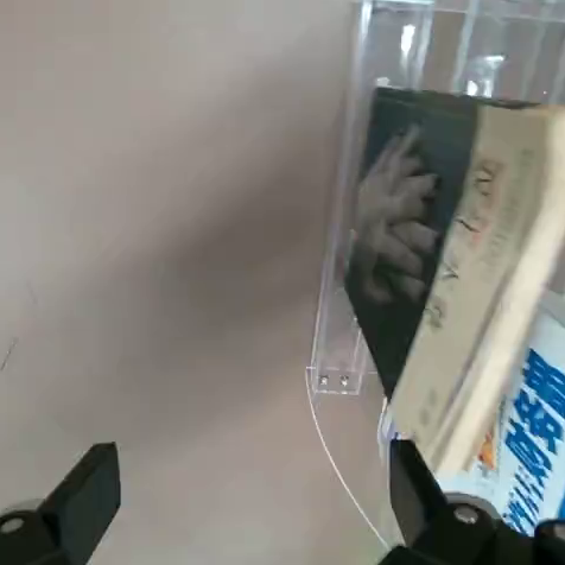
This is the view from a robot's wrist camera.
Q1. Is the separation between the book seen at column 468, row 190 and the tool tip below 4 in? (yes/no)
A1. No.

